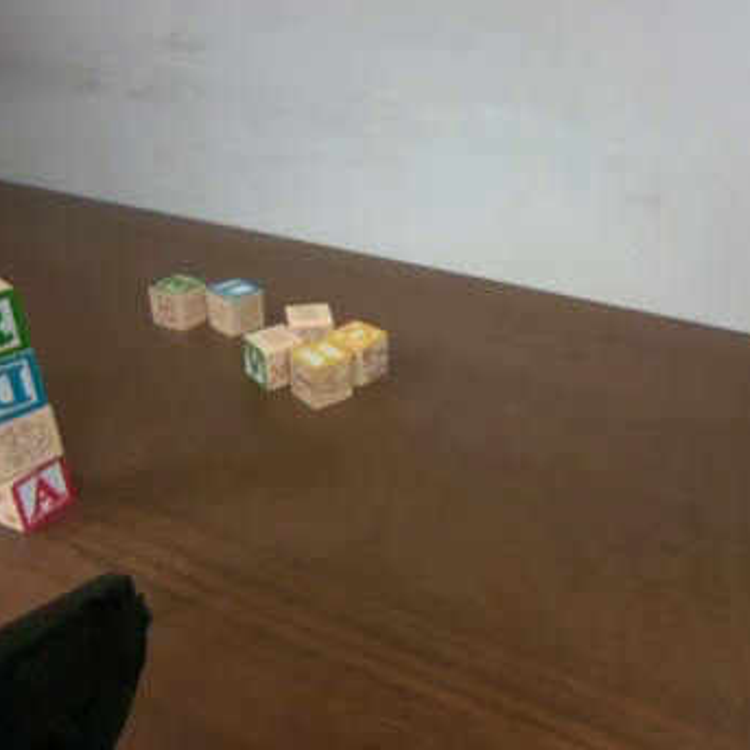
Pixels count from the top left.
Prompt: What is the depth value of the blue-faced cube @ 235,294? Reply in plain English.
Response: Measured from the camera, the blue-faced cube @ 235,294 is 52 cm away.

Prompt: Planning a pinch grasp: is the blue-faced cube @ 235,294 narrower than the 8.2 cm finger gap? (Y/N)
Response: Y

